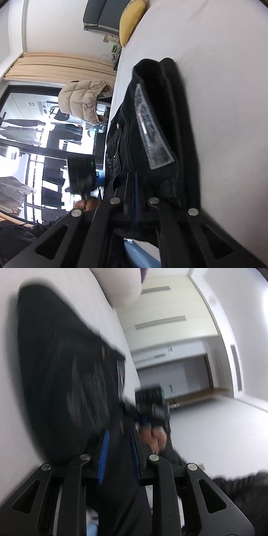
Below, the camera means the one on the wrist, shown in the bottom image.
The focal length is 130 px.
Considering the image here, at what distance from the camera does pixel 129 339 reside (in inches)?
91.64

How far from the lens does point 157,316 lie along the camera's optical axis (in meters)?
2.18

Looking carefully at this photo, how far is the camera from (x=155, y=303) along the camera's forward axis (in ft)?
6.76

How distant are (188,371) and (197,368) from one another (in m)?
0.27

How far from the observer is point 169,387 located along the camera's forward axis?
2.98m

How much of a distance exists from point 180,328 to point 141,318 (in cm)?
84.5

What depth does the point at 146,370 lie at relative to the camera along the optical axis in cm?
282.3

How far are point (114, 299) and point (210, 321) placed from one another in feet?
8.74

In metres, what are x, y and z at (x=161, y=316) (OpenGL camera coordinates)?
(0.623, 1.738, -2.178)

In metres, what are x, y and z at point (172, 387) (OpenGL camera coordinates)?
(0.918, 0.337, -2.983)

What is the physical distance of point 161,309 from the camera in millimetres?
2115

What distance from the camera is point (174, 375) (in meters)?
2.89

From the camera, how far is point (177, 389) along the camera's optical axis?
2998 millimetres

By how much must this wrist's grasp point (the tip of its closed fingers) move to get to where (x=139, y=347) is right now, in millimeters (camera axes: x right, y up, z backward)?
(144, 1108, -2270)

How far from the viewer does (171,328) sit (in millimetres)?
2282

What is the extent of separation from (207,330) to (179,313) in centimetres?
76.1

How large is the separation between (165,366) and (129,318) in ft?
4.31

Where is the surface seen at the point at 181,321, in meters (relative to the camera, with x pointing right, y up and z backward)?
(1.066, 1.690, -2.223)

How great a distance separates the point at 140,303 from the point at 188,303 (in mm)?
1137
